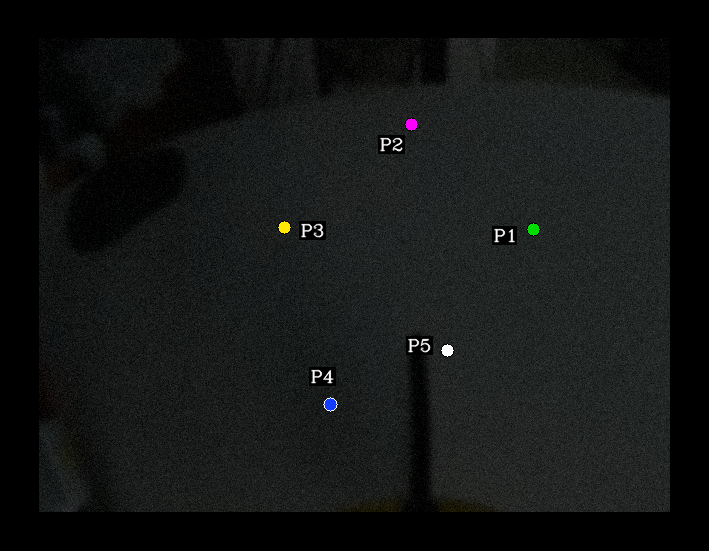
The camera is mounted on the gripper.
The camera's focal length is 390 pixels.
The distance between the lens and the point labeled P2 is 27.7 cm.
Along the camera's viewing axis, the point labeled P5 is 15.8 cm out.
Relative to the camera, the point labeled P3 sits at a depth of 21.6 cm.
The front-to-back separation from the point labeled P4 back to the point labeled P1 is 5.0 cm.
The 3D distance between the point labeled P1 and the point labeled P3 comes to 13.9 cm.
